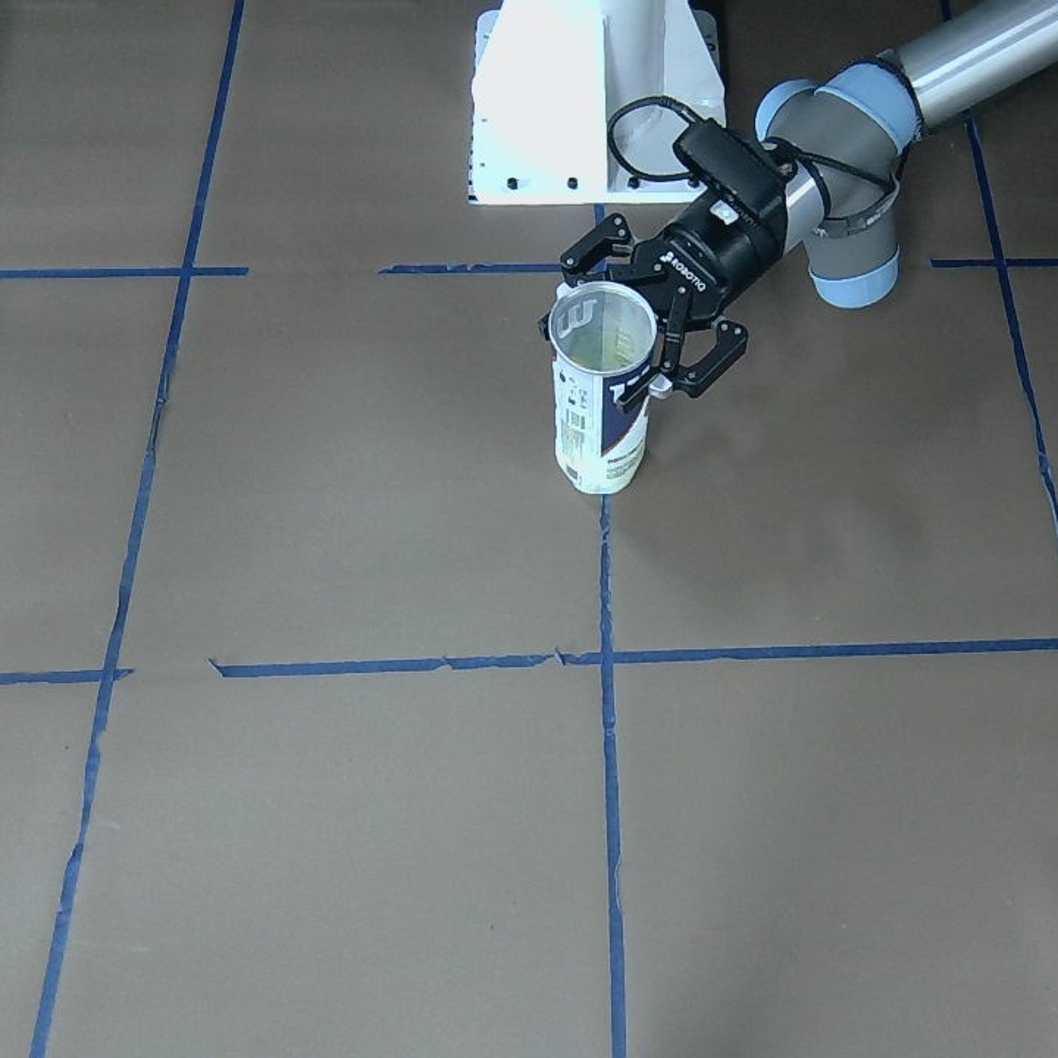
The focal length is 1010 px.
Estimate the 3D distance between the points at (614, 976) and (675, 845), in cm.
10.2
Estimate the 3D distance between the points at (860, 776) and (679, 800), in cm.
14.5
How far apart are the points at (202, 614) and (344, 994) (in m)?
0.322
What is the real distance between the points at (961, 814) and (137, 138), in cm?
101.5
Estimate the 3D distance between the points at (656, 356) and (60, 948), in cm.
60.1
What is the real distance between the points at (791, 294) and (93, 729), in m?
0.713
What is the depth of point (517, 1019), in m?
0.725
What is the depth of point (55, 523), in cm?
85.6
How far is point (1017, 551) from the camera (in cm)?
88.9
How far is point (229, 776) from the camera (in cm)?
78.1
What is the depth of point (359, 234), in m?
1.003
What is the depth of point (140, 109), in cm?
105.3
